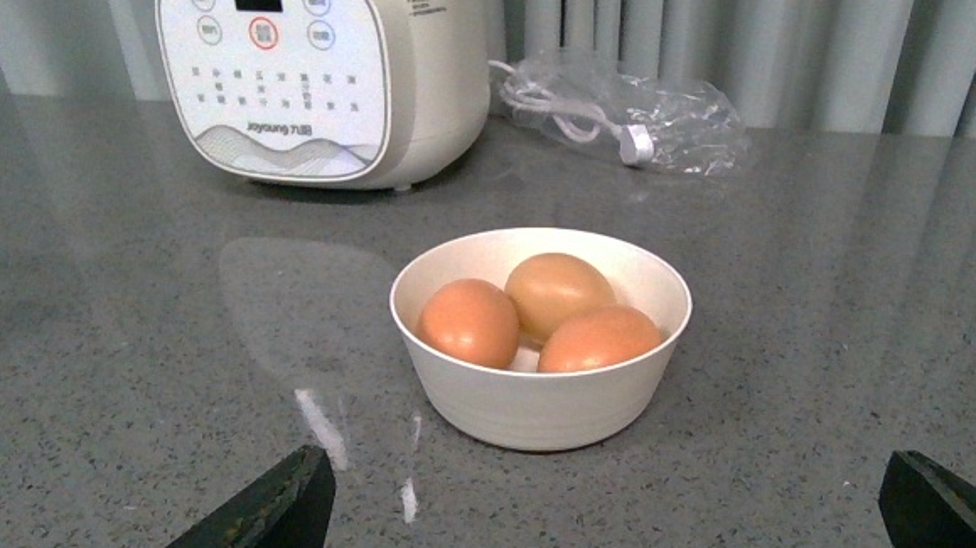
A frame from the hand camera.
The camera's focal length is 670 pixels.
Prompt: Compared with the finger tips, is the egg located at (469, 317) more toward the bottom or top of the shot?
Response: The egg located at (469, 317) is nearer the top of the shot than the finger tips.

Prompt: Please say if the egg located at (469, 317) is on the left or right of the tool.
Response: Hmm, left.

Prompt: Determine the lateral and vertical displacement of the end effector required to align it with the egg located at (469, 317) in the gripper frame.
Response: It's 3.7 cm to the left and 6.5 cm down in the gripper's frame.

